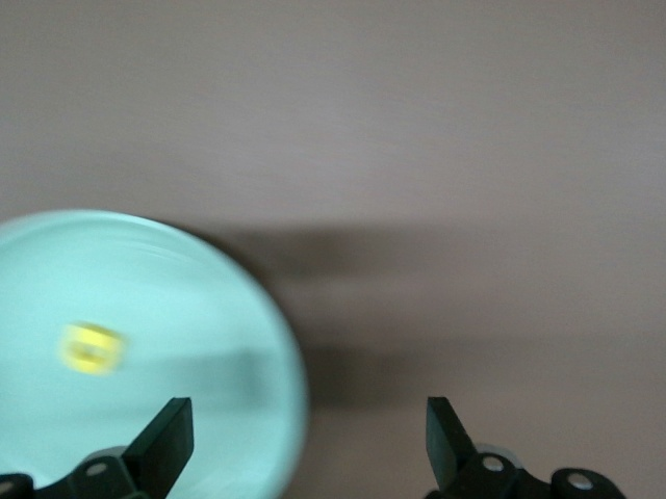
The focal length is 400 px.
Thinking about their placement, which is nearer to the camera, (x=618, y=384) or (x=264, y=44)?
(x=264, y=44)

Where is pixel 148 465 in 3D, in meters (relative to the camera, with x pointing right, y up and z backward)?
(-0.054, -0.061, -0.116)

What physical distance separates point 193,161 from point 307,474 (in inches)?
7.79

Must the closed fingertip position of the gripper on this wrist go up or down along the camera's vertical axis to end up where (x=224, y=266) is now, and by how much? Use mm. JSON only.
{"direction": "up", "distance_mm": 56}

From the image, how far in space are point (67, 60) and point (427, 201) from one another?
20.7cm

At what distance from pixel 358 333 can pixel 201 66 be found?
171 millimetres

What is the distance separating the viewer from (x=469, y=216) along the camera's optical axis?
23.1cm

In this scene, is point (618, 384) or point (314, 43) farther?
point (618, 384)

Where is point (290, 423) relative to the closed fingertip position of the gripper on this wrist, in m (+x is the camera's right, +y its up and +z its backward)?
(-0.015, -0.032, -0.060)

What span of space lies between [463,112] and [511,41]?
0.046 metres

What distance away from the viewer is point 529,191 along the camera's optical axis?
9.06 inches

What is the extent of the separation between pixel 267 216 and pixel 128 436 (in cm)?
15.1

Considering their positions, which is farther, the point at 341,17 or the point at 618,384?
the point at 618,384

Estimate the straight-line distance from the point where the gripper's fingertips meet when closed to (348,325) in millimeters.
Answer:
76

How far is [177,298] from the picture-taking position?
0.223 m

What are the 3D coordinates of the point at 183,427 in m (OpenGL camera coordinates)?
(-0.054, -0.061, -0.141)

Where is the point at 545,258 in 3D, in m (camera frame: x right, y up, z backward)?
(0.123, -0.003, -0.235)

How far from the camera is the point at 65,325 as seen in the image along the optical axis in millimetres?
221

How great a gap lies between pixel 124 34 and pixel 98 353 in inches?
6.78

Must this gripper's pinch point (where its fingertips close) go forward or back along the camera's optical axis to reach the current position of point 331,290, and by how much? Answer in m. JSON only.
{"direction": "forward", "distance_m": 0.068}

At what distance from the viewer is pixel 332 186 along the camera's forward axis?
22.5 centimetres

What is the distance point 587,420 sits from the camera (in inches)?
9.85

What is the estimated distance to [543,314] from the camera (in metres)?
0.240

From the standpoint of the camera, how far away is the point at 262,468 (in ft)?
0.753

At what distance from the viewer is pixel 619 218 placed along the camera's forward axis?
234 millimetres
